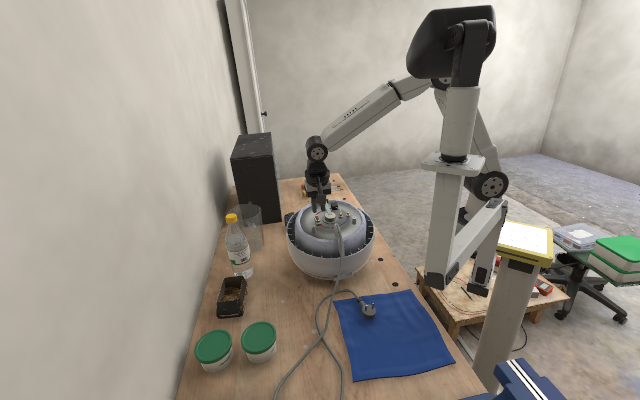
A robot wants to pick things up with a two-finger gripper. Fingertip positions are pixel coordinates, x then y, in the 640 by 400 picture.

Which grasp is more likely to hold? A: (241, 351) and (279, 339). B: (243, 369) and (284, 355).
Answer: A

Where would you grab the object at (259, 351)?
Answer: [[241, 352], [279, 338]]

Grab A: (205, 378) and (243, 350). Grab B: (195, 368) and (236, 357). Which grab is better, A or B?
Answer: B

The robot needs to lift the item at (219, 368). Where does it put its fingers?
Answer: [[195, 361], [236, 349]]

